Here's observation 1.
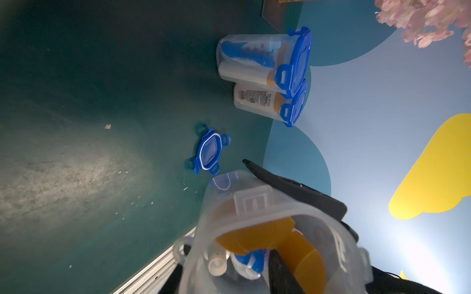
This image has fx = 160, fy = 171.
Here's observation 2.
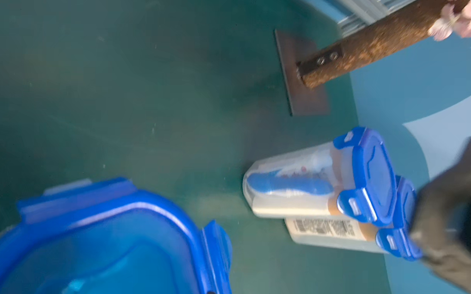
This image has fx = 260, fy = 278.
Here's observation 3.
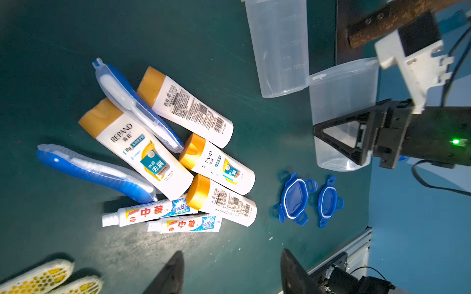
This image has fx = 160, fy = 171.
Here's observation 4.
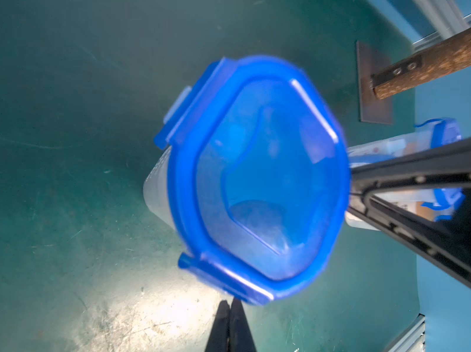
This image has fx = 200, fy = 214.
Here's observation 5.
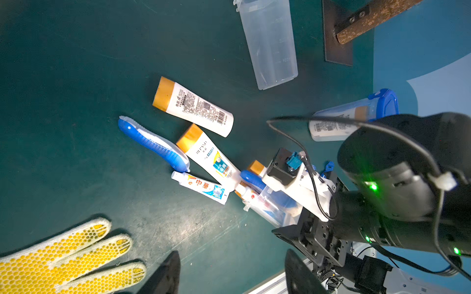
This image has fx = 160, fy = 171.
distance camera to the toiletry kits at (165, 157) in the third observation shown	186 mm
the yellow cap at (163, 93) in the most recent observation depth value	216 mm
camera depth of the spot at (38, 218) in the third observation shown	155 mm
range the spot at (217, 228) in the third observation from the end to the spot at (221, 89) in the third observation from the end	196 mm
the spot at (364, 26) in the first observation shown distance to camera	520 mm
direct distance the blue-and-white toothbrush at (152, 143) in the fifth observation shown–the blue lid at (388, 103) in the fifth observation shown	401 mm
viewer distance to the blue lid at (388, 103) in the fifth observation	296 mm
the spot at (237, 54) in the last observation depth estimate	295 mm
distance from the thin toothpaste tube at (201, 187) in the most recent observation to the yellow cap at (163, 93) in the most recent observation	136 mm
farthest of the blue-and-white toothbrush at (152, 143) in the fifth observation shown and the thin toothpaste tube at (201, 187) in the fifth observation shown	the thin toothpaste tube
